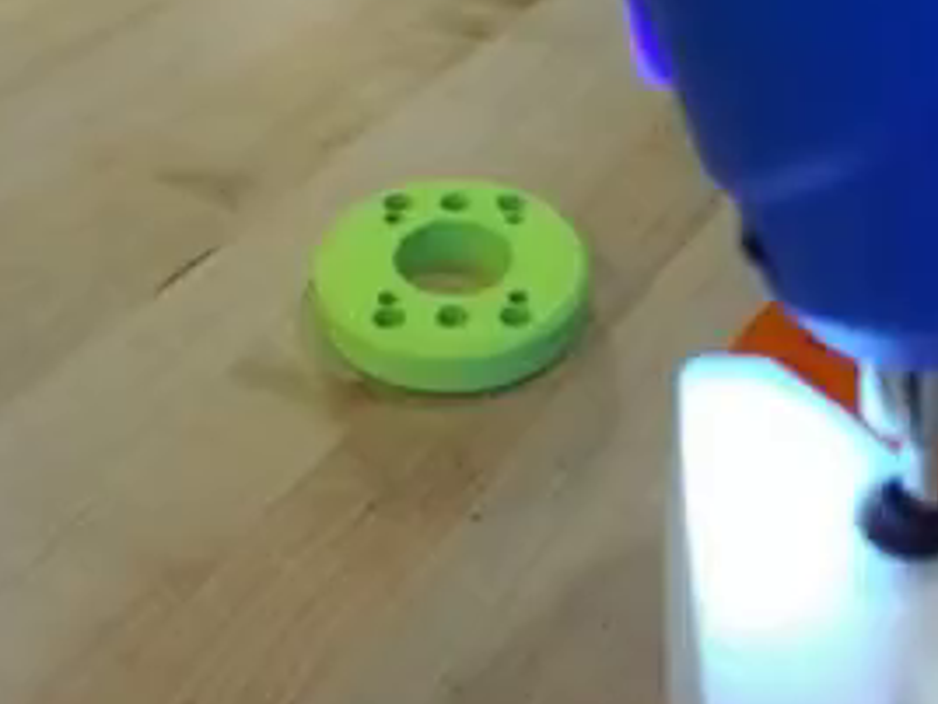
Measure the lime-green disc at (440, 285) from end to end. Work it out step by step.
Actual span ≈ 8.5 cm
Edges: (313, 285), (586, 285)
Span in pixels = 586 - 313 = 273 px
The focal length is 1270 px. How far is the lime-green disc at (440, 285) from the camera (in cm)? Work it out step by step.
Distance = focal length * actual span / span in pixels = 1270 * 8.5 / 273 = 39.5 cm
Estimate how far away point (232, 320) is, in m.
0.41
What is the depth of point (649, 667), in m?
0.32
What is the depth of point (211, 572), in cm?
33.4
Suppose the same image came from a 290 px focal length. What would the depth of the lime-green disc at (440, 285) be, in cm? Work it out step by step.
Distance = focal length * actual span / span in pixels = 290 * 8.5 / 273 = 9.0 cm
